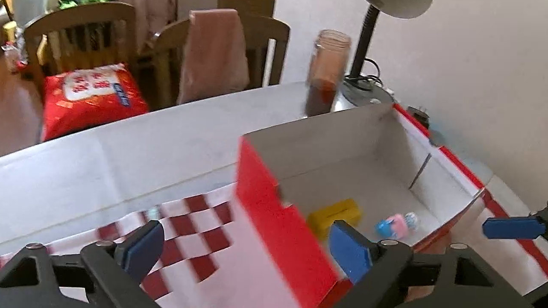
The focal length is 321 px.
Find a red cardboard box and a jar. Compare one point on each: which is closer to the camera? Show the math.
Red cardboard box: at (285, 227), depth ≈ 32.1 cm
Jar: at (325, 69), depth ≈ 51.0 cm
Comparison: 32.1 < 51.0
Closer to the camera: red cardboard box
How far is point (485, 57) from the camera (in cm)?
53.2
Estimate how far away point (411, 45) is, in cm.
69.7
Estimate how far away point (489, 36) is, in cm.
50.6
